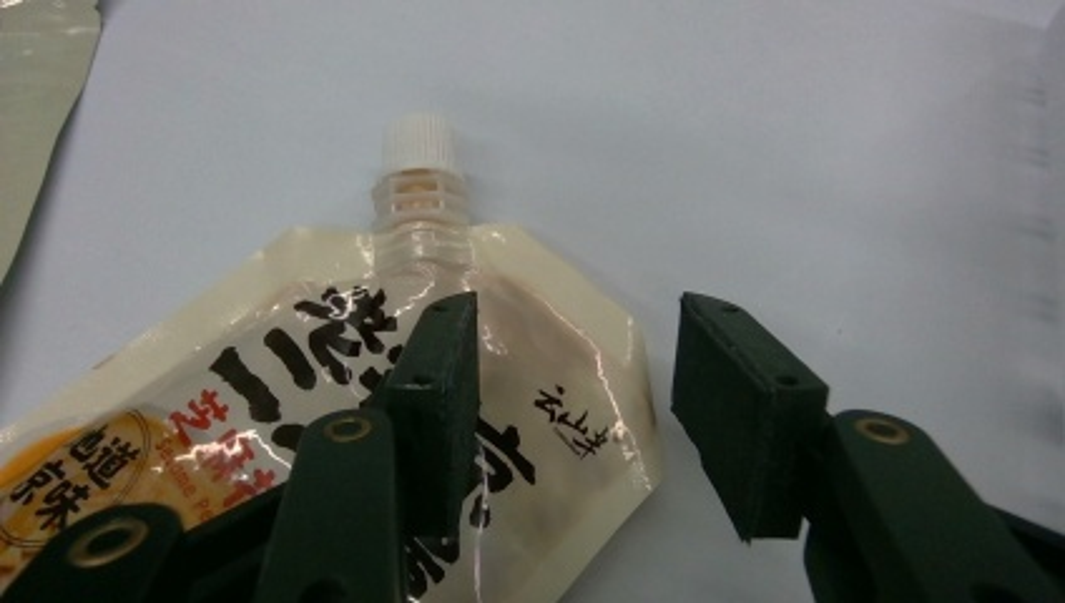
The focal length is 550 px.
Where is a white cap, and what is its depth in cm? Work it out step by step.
Location: (420, 144)
Opposite edges: (386, 141), (453, 146)
Size in pixels = sqrt((453 - 386)^2 + (146 - 141)^2) = 67 px
Actual size ≈ 1.8 cm
Depth = focal length * actual size / size in pixels = 550 * 1.8 / 67 = 14.8 cm
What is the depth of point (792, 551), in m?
0.10
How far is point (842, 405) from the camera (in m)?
0.12
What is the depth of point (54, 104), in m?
0.15
